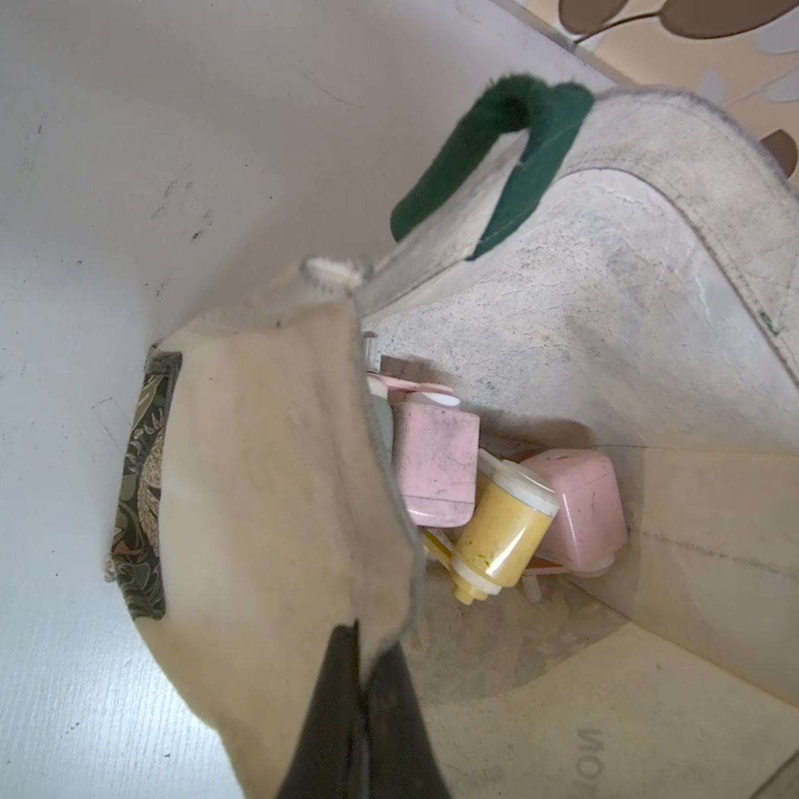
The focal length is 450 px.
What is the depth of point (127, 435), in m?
0.261
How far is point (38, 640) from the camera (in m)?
0.240
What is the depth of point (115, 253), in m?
0.265
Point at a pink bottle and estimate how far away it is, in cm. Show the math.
Position in the image: (582, 542)
Opposite edges: (567, 450), (587, 576)
Size in the image = √((587 - 567)² + (576 - 450)²) = 128 px
Real size ≈ 8.2 cm
Distance = focal length × real size / size in the image = 450 × 8.2 / 128 = 28.8 cm
